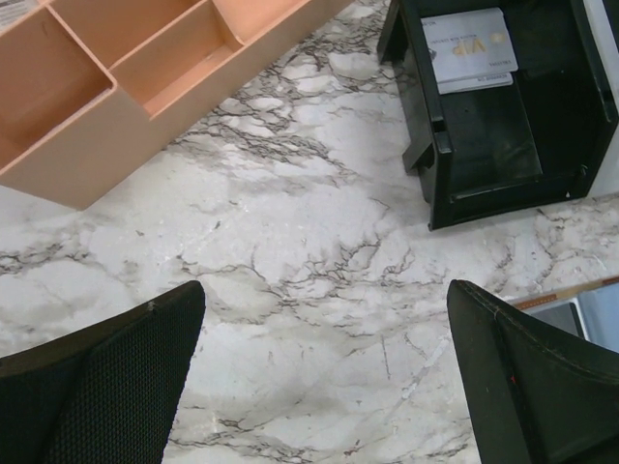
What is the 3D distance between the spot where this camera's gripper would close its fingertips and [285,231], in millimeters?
168

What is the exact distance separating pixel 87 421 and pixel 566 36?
1.077 ft

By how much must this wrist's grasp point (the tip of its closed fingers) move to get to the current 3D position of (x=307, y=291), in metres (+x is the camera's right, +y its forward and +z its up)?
(-0.007, 0.160, -0.023)

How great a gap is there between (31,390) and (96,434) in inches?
0.91

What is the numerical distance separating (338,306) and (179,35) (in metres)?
0.212

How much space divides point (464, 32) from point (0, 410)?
363 millimetres

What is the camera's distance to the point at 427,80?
247mm

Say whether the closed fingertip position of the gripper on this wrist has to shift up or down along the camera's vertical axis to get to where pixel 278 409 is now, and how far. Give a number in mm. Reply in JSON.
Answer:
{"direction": "down", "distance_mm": 106}

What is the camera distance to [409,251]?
312mm

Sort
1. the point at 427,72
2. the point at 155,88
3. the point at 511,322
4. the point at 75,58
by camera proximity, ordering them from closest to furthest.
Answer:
the point at 511,322 → the point at 427,72 → the point at 75,58 → the point at 155,88

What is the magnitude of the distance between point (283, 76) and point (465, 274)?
207 mm

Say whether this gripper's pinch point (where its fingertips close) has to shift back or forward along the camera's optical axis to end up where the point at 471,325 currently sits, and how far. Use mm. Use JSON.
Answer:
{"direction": "back", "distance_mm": 29}

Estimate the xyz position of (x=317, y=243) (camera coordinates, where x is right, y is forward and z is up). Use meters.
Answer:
(0.007, 0.313, -0.008)

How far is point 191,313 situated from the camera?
5.48 inches

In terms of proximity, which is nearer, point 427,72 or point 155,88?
point 427,72

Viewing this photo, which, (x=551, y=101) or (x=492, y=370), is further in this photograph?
(x=551, y=101)

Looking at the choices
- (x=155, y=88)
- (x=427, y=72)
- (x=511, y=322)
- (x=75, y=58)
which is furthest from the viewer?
(x=155, y=88)

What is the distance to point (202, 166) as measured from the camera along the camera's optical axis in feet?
1.054

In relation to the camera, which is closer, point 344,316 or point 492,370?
point 492,370

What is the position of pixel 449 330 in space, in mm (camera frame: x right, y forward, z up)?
(105, 304, -73)

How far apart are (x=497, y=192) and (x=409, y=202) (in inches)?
2.63

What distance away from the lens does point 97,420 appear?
0.286 ft

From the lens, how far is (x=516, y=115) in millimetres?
325

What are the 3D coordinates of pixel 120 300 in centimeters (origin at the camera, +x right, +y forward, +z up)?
(-13.4, 30.9, -4.9)

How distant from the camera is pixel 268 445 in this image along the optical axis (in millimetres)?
295

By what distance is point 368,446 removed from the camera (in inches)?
11.58

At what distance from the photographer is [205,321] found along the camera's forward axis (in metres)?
0.306
